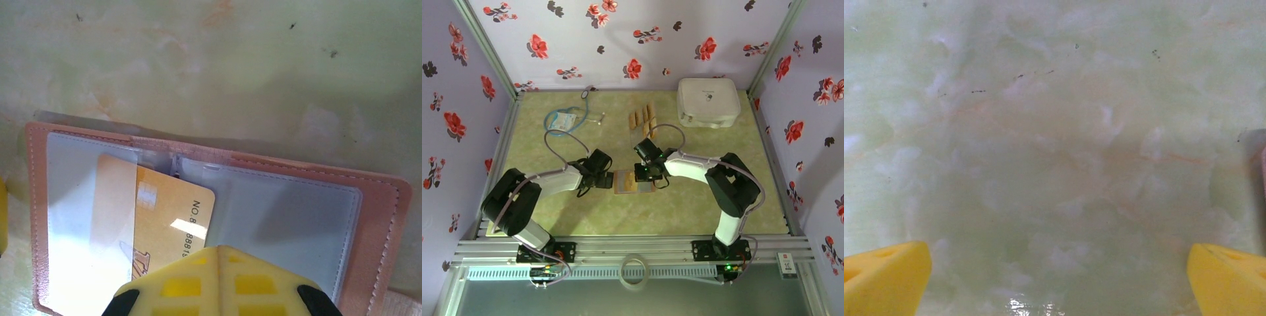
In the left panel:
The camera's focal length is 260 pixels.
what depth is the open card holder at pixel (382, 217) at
9 centimeters
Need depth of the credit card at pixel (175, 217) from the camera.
11 centimeters
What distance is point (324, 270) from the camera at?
9 centimeters
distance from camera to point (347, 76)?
8 centimeters
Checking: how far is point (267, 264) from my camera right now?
8 centimeters
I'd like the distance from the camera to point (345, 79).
9 centimeters
